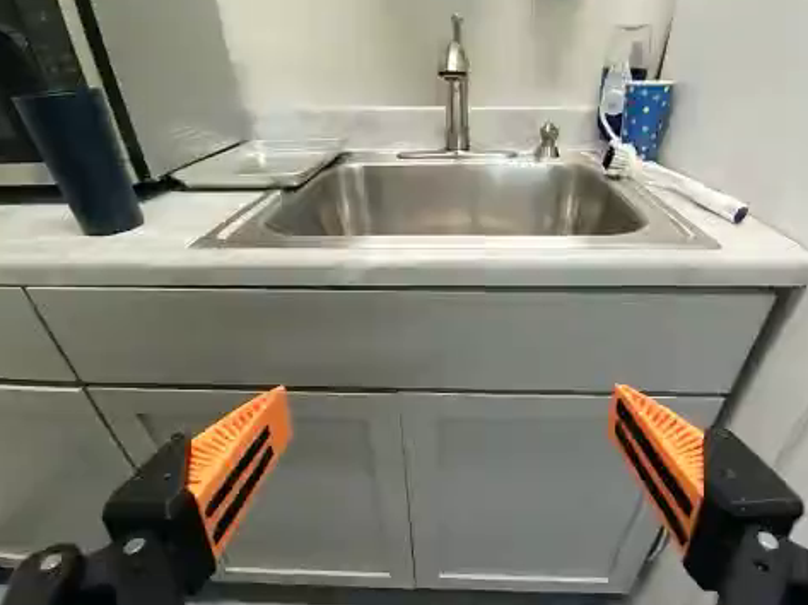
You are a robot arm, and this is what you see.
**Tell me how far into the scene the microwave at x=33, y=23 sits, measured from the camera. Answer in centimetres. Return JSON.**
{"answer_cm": 49.5}

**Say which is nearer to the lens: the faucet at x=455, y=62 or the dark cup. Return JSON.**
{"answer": "dark cup"}

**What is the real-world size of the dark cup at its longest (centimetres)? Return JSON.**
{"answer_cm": 16.3}

